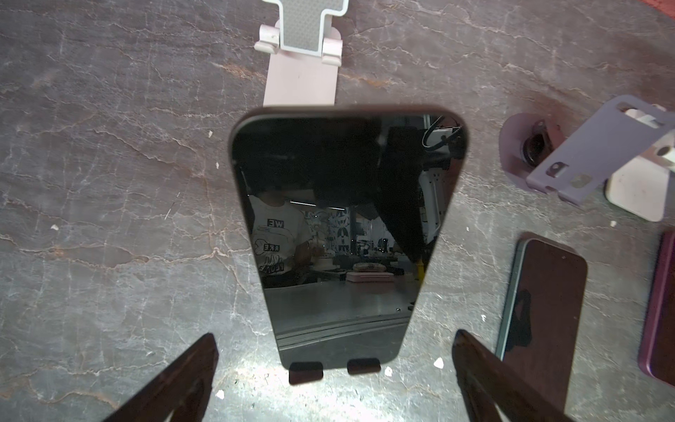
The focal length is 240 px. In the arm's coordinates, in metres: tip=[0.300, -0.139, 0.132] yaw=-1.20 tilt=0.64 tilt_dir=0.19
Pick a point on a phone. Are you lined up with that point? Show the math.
Phone: pixel (347, 226)
Where the gripper would land if it went straight down: (329, 325)
Offset right in the picture ≈ 0.002 m
Offset up in the picture ≈ 0.042 m
Picture right, in the arm's axes = (cos(yaw), sin(yaw)) = (cos(-1.20), sin(-1.20)) = (0.362, -0.932)
Picture up, in the arm's axes = (-sin(yaw), cos(yaw)) = (0.932, 0.362)
Move = offset right * picture right + offset up * picture up = 0.002 * (0.362, -0.932) + 0.042 * (0.932, 0.362) = (0.040, 0.013) m
Goal = tip + move = (0.300, -0.139) + (0.040, 0.013) = (0.340, -0.126) m
Length of the move = sqrt(0.040^2 + 0.013^2) = 0.042 m
Lined up (within 0.02 m)? 0.042 >= 0.02, so no
